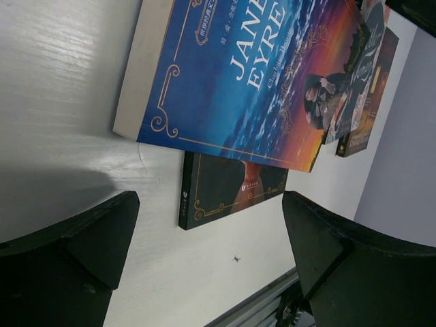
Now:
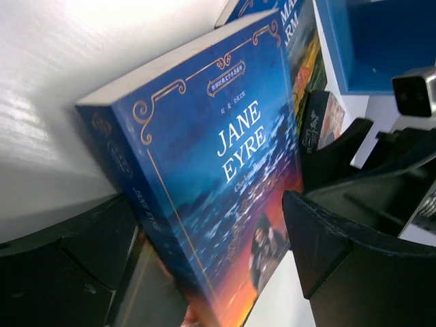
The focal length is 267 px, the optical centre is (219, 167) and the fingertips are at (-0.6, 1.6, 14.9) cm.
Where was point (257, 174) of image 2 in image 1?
[287, 52]
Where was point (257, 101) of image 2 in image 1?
out of view
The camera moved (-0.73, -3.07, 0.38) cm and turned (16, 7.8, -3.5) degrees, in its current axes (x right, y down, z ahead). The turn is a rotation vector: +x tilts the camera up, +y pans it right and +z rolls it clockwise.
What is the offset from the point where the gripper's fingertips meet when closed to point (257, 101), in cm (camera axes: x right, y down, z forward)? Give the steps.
Same point in image 1: out of view, so can't triangulate
Estimated depth ≈ 16.8 cm
Right of the camera = (x - centre x) · depth / focal length = (257 - 219) · 16.8 / 267 = 2.4 cm
Down from the camera = (y - centre y) · depth / focal length = (101 - 167) · 16.8 / 267 = -4.2 cm
From the fingertips = (right, down, depth) - fingertips = (2.4, -4.2, 16.8) - (-0.6, 1.6, 14.9) = (3.0, -5.8, 1.9) cm
Would the fingertips close on that exact spot? no
